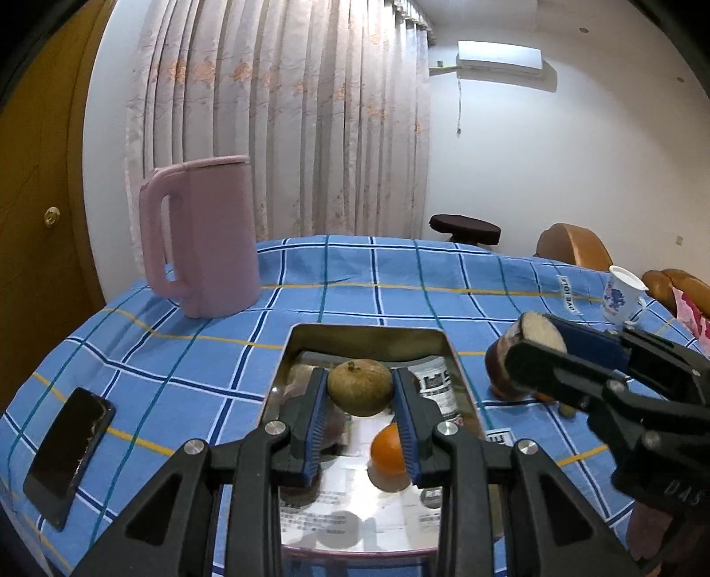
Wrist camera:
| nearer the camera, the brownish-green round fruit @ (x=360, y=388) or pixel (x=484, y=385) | brownish-green round fruit @ (x=360, y=388) |
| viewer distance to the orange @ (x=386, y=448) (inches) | 6.3 |
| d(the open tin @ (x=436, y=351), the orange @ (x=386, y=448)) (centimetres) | 12.9 |
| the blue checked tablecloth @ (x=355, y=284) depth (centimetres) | 42.9 |
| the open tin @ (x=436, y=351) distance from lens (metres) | 0.264 |
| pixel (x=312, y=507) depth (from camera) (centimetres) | 14.2 |
